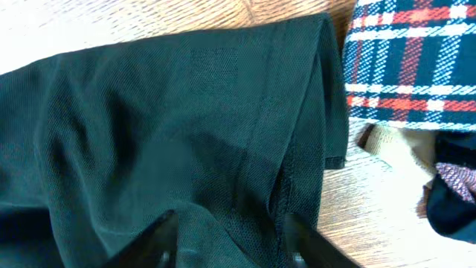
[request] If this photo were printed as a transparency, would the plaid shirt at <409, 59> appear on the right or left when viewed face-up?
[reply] right
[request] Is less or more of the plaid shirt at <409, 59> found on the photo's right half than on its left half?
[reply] more
